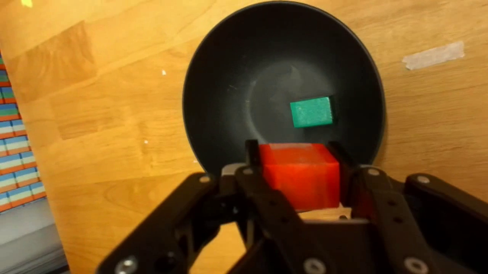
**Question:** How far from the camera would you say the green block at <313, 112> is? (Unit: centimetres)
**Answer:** 25.5 centimetres.

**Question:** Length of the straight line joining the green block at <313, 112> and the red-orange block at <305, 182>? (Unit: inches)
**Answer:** 5.2 inches.

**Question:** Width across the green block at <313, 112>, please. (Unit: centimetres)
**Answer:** 2.6 centimetres.

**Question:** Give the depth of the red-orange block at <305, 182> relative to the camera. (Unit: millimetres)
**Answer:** 134 millimetres.

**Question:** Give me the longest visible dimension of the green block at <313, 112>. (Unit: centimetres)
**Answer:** 3.7 centimetres.

